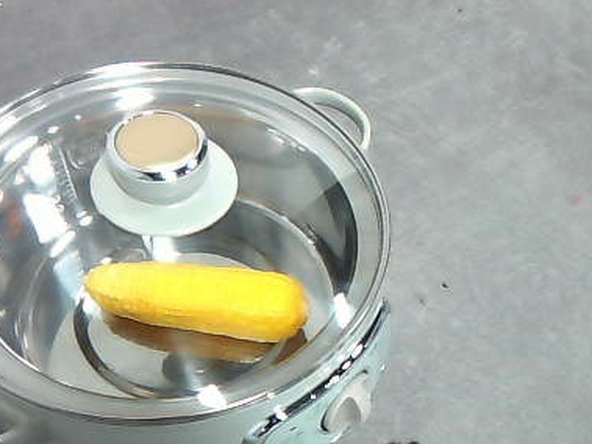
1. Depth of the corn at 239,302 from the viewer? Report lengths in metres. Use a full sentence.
In camera coordinates, the corn at 239,302 has a depth of 0.427 metres.
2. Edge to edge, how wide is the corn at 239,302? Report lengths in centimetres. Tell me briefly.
For the corn at 239,302, the width is 3.9 centimetres.
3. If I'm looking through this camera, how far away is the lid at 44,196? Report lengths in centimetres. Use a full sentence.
The z-distance from the camera to the lid at 44,196 is 41.6 centimetres.
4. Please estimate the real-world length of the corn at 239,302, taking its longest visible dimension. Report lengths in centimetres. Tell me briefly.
Tip to tip, the corn at 239,302 measures about 13.7 centimetres.
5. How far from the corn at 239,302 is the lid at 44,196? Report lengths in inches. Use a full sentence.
The segment joining the lid at 44,196 and the corn at 239,302 has a length of 5.0 inches.
